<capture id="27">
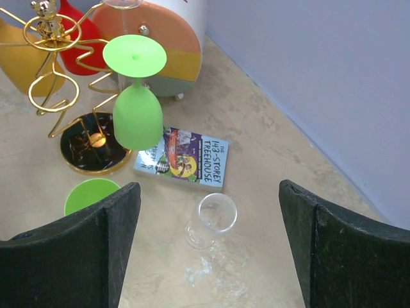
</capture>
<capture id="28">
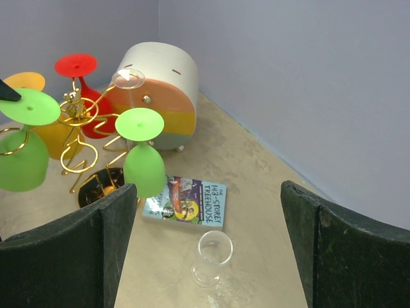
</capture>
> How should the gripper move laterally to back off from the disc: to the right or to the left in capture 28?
Right
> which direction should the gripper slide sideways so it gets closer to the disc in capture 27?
Left
